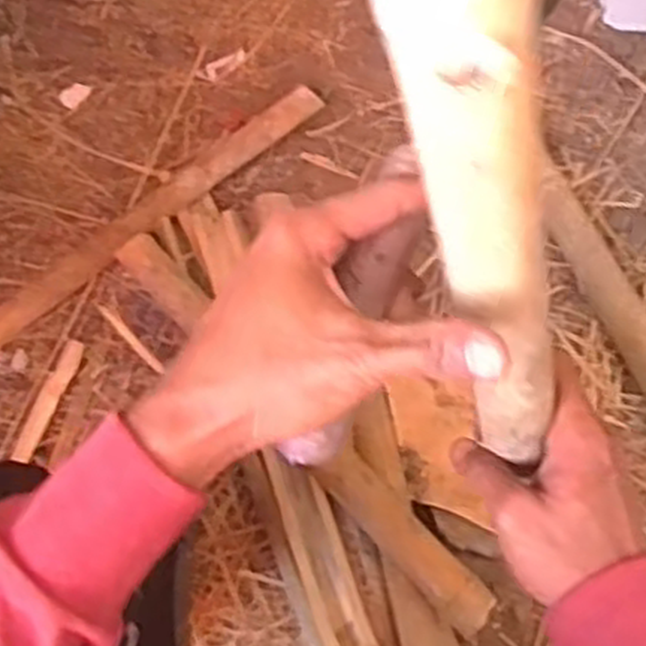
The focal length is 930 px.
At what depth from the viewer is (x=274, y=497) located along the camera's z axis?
0.77 metres

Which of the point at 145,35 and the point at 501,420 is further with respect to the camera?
the point at 145,35

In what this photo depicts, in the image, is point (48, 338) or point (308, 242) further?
point (48, 338)

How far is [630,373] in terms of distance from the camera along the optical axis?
2.710ft

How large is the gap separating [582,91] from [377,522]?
19.78 inches

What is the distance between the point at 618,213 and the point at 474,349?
65.6 cm

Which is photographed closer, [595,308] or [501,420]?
[501,420]

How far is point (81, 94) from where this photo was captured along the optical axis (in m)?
1.00

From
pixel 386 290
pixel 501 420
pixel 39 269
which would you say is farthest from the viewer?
pixel 39 269

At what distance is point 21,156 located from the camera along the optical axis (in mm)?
964

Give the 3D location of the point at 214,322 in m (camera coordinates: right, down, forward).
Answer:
(-0.039, 0.000, 0.335)

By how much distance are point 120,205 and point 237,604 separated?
15.99 inches

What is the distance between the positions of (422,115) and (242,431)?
0.12 m

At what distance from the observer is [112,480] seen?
0.31 m

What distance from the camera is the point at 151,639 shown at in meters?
0.74

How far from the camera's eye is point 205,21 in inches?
40.33

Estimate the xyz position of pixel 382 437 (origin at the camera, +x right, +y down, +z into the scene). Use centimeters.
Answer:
(5.0, 9.6, 78.6)

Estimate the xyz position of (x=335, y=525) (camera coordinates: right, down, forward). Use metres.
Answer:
(0.010, 0.164, 0.762)

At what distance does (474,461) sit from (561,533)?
0.06 meters

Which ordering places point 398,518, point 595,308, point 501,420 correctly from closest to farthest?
point 501,420 < point 398,518 < point 595,308

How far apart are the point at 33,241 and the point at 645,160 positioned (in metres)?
0.62

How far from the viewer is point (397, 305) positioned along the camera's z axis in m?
0.37

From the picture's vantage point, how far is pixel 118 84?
999 millimetres
